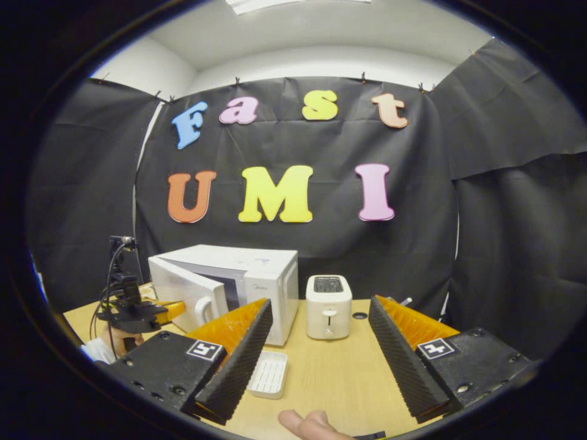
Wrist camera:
Need the closer of the white microwave located at (249, 275) and the small black disc located at (359, 316) to the camera.

the white microwave

Need the closer of the surface at (468, 143) and the white toaster located at (328, 306) to the camera.

the white toaster located at (328, 306)

Need the closer of the surface at (260, 150) and the surface at (290, 297) to the camera.

the surface at (290, 297)

Need the closer of the surface at (468, 151) and the surface at (186, 224) to the camera.

the surface at (468, 151)

Estimate how far the white toaster located at (328, 306) lies from the small black disc located at (359, 316) in the physical scene.

9.6 in

What depth would a depth sensor at the camera report for the surface at (395, 264)?

31.6 in

Estimate the distance that separates the white microwave located at (249, 275) and the surface at (260, 150).

30.0 in

Estimate the distance that separates the surface at (395, 264) and the surface at (468, 151).

28.3 in

